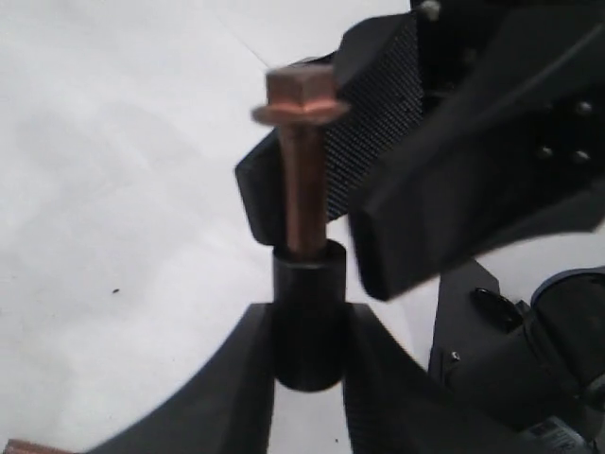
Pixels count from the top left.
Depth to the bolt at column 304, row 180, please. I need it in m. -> Its depth is about 0.091 m.
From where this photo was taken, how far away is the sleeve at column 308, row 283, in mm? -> 97 mm, roughly.
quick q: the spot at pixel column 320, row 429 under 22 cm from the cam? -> nope
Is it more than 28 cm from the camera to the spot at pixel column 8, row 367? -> nope
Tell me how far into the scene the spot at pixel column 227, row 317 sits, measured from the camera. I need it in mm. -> Around 320 mm.
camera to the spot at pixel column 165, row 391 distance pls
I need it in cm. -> Its depth is about 25.9 cm.
